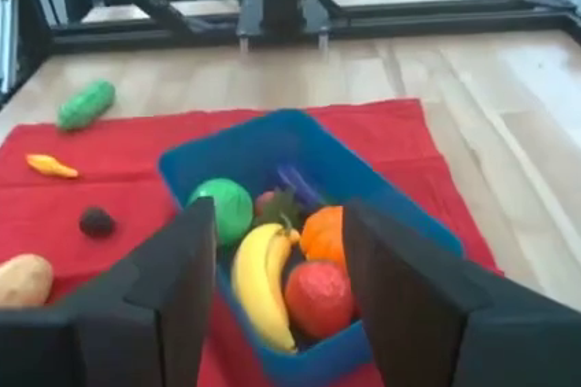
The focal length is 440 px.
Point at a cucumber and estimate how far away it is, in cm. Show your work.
Pixel: (91, 102)
Edges: (57, 126), (113, 87)
Apparent size = √((113 - 57)² + (126 - 87)²) = 68 px
Actual size ≈ 8.1 cm
Depth = focal length × actual size / apparent size = 440 × 8.1 / 68 = 52.4 cm
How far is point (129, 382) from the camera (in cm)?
4.9
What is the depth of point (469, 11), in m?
0.627
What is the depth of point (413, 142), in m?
0.425
